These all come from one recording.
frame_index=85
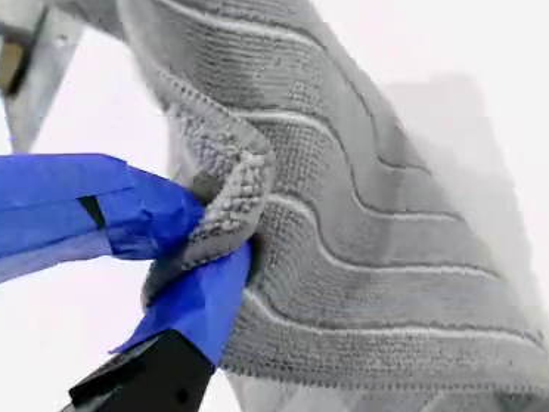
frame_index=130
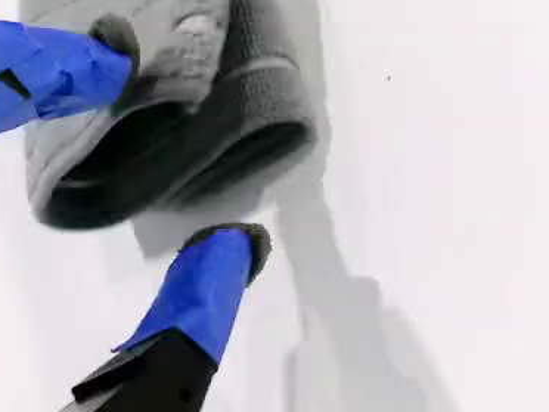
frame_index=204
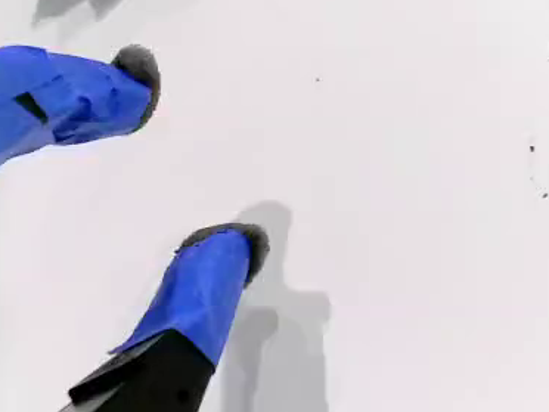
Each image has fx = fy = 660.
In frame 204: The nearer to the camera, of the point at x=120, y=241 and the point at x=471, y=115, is the point at x=471, y=115.
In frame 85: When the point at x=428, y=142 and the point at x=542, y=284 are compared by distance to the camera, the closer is the point at x=542, y=284.
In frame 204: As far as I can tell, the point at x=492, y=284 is 5.0 inches from the camera.
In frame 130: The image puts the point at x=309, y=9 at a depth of 7.2 inches.
